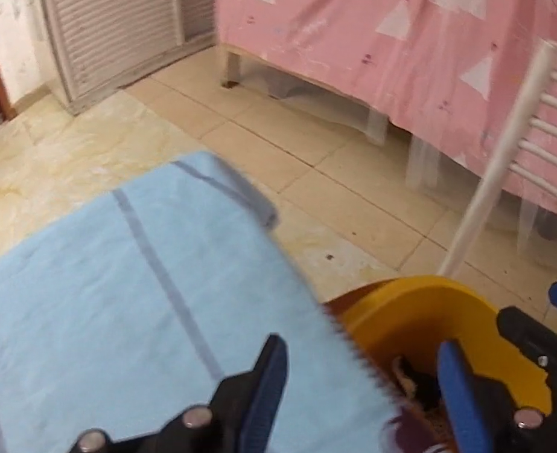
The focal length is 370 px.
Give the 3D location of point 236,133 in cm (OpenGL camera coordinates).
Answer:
(-19.1, 40.0, -158.5)

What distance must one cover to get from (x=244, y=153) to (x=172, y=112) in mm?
524

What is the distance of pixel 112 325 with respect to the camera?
21.4 cm

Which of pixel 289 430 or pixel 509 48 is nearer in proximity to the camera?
pixel 289 430

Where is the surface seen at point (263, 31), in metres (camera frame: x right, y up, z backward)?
(-0.102, 0.827, -1.440)

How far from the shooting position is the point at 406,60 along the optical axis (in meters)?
1.093

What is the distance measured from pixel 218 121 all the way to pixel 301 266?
0.860 m

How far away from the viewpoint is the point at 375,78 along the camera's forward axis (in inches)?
47.22

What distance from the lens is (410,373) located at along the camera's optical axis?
16.76 inches

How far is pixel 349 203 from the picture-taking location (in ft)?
4.265

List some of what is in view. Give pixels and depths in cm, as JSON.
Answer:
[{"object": "bin", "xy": [478, 313], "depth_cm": 33.8}, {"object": "light blue tablecloth", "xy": [114, 313], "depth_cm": 22.0}]

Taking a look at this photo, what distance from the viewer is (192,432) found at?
69 mm

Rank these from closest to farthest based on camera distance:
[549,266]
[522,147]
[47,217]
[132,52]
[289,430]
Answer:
[289,430], [522,147], [549,266], [47,217], [132,52]

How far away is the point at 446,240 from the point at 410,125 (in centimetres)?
41.7

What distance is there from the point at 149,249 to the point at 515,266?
1242 millimetres

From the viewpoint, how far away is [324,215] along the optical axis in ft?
4.174

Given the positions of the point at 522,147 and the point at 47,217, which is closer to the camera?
the point at 522,147

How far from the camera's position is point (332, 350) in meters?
0.199
